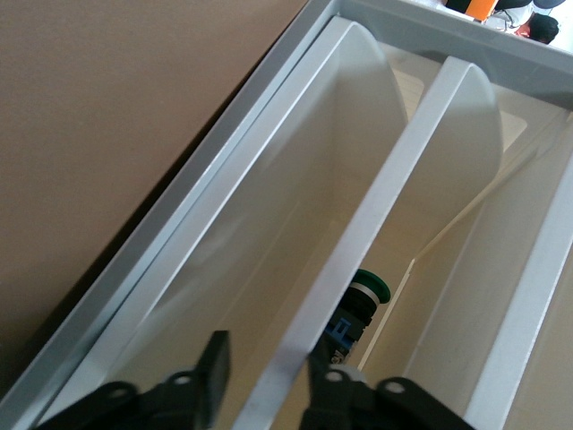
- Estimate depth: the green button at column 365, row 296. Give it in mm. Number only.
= 257
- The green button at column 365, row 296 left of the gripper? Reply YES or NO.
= NO
